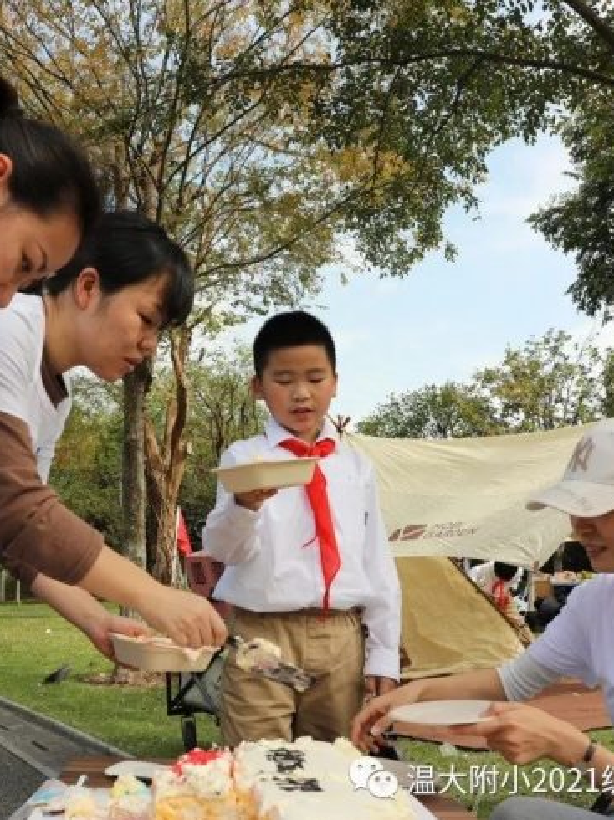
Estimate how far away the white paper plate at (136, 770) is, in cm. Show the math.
Endpoints: (105, 768), (163, 771)
True size ≈ 14.2 cm
Apparent size = √((163 - 105)² + (771 - 768)²) = 58 px
Focal length ≈ 1030 px
Distance from the camera = focal length · true size / apparent size = 1030 · 14.2 / 58 = 252.2 cm
